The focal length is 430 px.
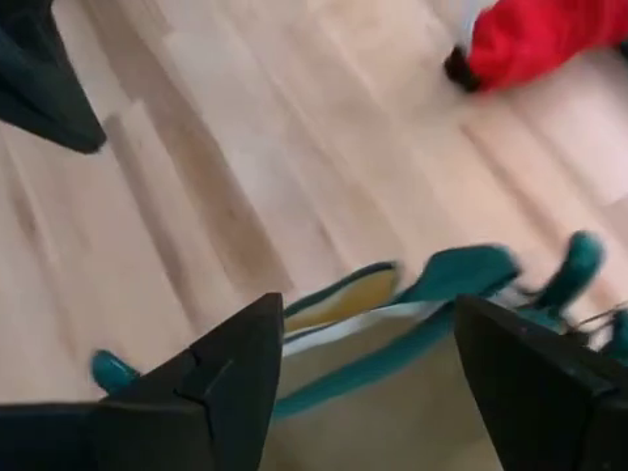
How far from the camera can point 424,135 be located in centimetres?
34.1

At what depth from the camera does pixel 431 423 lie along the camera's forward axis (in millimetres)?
288

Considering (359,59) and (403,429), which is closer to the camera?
(403,429)

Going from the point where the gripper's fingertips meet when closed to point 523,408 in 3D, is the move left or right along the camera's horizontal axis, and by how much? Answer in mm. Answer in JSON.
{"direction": "right", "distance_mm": 21}

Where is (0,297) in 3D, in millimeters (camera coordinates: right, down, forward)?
(-263, 52, 366)

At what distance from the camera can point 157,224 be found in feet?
1.182

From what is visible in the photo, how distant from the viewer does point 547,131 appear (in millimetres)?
324

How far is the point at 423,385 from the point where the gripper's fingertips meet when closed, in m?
0.214

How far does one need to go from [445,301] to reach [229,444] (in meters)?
0.129

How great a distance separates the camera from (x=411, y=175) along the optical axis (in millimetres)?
334

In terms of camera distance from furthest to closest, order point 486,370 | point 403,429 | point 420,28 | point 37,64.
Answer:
point 420,28 → point 403,429 → point 37,64 → point 486,370

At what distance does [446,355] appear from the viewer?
0.969 feet

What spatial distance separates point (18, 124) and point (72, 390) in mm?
237

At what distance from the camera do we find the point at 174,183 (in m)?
0.367

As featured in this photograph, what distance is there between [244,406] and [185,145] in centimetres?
33.6

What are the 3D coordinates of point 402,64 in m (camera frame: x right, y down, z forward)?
(0.076, -0.147, 0.360)

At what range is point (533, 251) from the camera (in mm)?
305

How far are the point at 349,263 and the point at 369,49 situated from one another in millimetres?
192

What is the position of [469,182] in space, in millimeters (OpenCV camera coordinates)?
(122, -42, 325)

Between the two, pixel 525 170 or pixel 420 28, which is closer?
pixel 525 170

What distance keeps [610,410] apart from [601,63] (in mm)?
376

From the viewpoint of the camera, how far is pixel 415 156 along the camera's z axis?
338mm

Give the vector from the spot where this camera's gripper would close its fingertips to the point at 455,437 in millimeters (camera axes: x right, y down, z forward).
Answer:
(81, 120, 174)

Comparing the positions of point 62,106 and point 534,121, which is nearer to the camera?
point 62,106

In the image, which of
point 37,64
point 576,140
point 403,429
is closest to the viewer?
point 37,64

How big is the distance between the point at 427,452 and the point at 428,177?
0.200 m

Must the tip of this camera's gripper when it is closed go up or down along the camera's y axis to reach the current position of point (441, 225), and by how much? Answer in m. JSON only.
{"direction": "up", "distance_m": 0.026}
